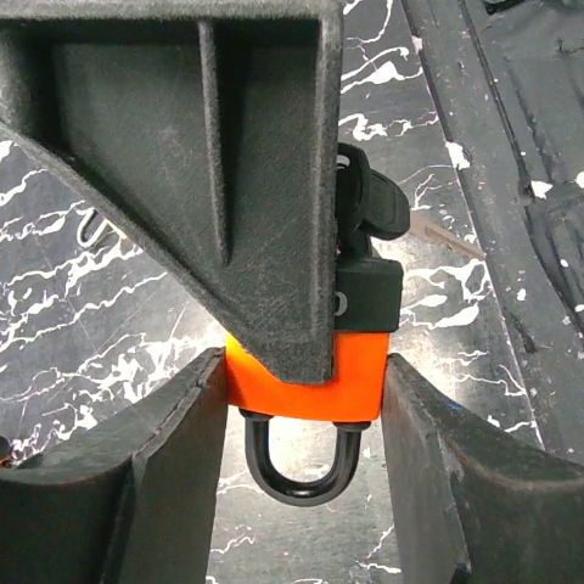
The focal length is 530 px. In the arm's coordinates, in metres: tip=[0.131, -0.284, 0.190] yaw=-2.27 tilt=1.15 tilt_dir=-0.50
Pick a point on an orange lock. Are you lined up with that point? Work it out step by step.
Orange lock: pixel (344, 400)
Going straight down, the gripper lands at: (303, 359)
Error right in the picture ≈ 0.015 m
Error up in the picture ≈ -0.012 m
Picture right, in the arm's axes = (cos(yaw), sin(yaw)) = (cos(-2.27), sin(-2.27)) = (-0.644, -0.765)
Picture up, in the arm's axes = (-sin(yaw), cos(yaw)) = (0.765, -0.644)
Move = error right * picture right + error up * picture up = 0.015 * (-0.644, -0.765) + (-0.012) * (0.765, -0.644) = (-0.019, -0.004) m
Target = tip + move = (0.131, -0.284) + (-0.019, -0.004) = (0.112, -0.288) m
Length of the move = sqrt((-0.019)^2 + (-0.004)^2) = 0.019 m
Lined up (within 0.02 m)? 0.019 < 0.02, so yes
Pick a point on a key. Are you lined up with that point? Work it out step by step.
Key: pixel (422, 230)
Going straight down, the gripper lands at: (303, 359)
Error right in the picture ≈ 0.003 m
Error up in the picture ≈ 0.096 m
Picture right, in the arm's axes = (cos(yaw), sin(yaw)) = (cos(-2.27), sin(-2.27)) = (-0.644, -0.765)
Picture up, in the arm's axes = (-sin(yaw), cos(yaw)) = (0.765, -0.644)
Move = error right * picture right + error up * picture up = 0.003 * (-0.644, -0.765) + 0.096 * (0.765, -0.644) = (0.072, -0.064) m
Target = tip + move = (0.131, -0.284) + (0.072, -0.064) = (0.203, -0.348) m
Length of the move = sqrt(0.072^2 + (-0.064)^2) = 0.096 m
Lined up (within 0.02 m)? 0.096 >= 0.02, so no
